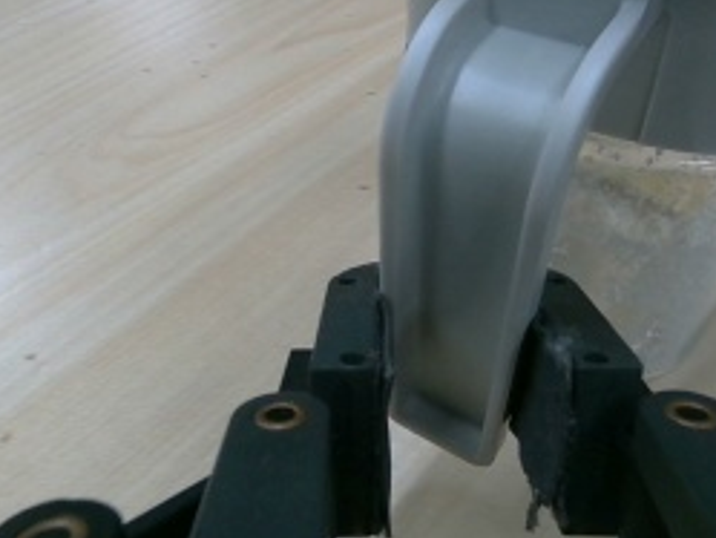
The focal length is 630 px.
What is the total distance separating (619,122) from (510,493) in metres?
0.083

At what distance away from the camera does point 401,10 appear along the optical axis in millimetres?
265

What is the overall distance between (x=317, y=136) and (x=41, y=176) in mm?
90

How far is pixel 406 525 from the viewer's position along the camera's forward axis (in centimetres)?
12.5

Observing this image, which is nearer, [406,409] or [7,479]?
[406,409]

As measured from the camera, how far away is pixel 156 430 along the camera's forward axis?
5.71 inches

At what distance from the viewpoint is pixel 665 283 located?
0.340ft

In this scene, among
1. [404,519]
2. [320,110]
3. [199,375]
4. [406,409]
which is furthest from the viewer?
[320,110]

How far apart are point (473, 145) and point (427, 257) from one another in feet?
0.055

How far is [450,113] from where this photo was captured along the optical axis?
0.068 meters

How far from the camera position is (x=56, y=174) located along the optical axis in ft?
0.685

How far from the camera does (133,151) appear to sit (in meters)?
0.214

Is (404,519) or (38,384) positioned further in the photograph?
(38,384)

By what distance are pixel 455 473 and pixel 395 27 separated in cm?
18.9

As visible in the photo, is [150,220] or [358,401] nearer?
[358,401]

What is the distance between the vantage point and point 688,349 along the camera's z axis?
13.7cm

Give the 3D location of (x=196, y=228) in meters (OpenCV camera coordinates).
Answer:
(-0.047, -0.012, 0.187)

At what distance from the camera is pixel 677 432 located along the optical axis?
64 millimetres

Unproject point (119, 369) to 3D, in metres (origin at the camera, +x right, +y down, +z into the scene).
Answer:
(-0.058, 0.025, 0.156)

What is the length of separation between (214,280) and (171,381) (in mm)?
32

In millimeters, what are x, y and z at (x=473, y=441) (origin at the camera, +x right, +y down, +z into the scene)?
(17, 25, 91)

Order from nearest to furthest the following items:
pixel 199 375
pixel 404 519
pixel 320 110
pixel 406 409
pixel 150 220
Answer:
pixel 406 409 < pixel 404 519 < pixel 199 375 < pixel 150 220 < pixel 320 110

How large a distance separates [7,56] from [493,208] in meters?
0.262
